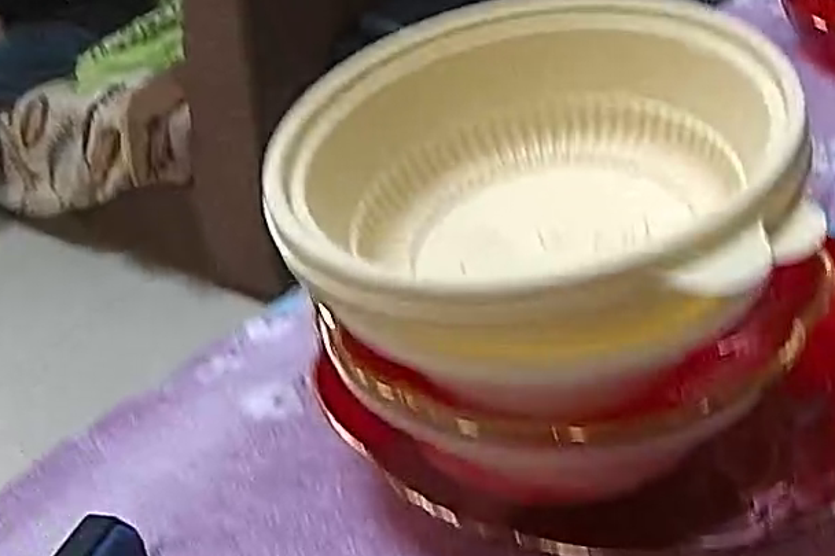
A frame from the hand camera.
Turned upside down by a half turn, would the image show the red plate at [810, 445] in its right half? no
Suppose the red plate at [810, 445] and a cup placed at the exact middle of the image trade positions. Which way does the cup travel, right or left? right
